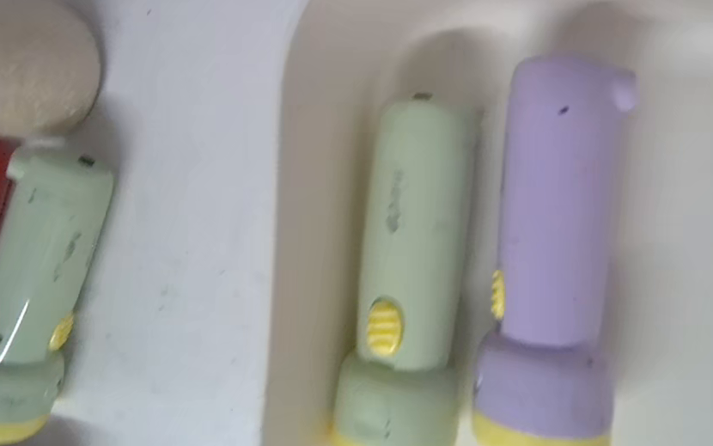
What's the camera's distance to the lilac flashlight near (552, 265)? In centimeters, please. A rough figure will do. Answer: Somewhere near 18 cm.
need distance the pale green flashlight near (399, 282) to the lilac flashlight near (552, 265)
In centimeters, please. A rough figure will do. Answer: Straight line: 5 cm.
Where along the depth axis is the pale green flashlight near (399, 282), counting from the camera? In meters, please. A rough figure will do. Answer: It's roughly 0.19 m from the lens.
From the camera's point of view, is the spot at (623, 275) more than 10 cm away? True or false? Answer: true
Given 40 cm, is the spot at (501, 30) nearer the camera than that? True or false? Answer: true
